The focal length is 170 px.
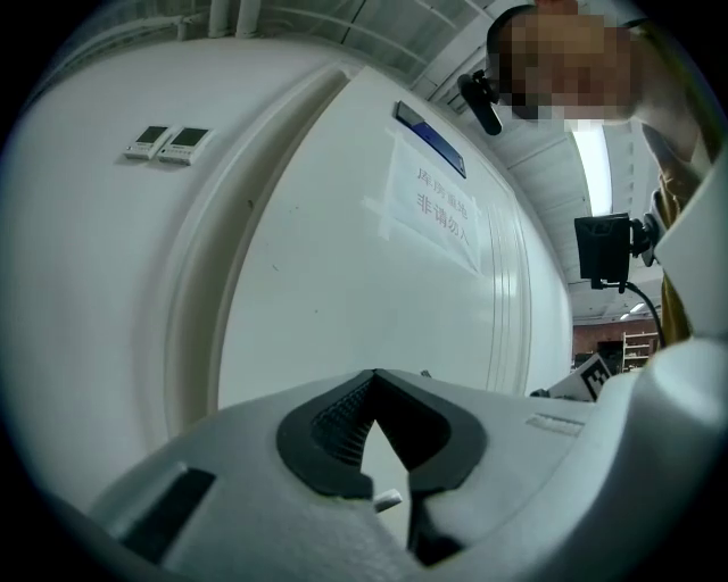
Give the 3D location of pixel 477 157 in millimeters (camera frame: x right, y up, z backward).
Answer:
(468, 555, -539)

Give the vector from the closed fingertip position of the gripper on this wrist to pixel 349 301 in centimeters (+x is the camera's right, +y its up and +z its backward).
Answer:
(-2.7, 3.8, -9.7)

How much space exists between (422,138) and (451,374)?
551mm

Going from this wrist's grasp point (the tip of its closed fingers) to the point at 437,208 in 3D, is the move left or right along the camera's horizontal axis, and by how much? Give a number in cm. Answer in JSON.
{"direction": "right", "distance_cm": 13.9}

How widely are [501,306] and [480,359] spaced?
0.192 metres

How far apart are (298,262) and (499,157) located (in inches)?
59.75

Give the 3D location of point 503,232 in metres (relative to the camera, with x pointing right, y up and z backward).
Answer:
(0.512, 0.212, -0.521)

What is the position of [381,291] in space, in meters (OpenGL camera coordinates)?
(0.022, -0.003, -0.230)

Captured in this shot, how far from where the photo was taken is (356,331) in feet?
0.678

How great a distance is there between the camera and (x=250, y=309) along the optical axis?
6.04 inches

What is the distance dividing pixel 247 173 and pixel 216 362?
0.835 feet

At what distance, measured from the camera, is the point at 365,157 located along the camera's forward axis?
9.63 inches

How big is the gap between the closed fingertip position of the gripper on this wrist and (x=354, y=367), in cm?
10.2

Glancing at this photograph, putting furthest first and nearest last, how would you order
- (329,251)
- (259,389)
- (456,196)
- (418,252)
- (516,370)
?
(516,370) → (456,196) → (418,252) → (329,251) → (259,389)

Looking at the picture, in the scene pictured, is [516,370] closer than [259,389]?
No

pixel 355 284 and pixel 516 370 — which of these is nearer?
pixel 355 284

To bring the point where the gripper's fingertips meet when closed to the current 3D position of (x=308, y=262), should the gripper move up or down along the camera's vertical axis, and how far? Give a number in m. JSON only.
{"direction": "up", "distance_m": 0.084}

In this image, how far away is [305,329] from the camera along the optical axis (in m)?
0.178

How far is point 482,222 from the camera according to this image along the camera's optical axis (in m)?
0.430

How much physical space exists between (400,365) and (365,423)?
0.503 ft

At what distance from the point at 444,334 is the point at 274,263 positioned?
285mm

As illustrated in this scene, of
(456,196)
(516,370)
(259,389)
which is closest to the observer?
(259,389)

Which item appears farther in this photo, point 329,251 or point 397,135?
point 397,135

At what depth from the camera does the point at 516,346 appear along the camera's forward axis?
0.483 metres

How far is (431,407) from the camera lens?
0.061 meters

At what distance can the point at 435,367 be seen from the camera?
0.875 ft

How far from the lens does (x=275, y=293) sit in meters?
0.167
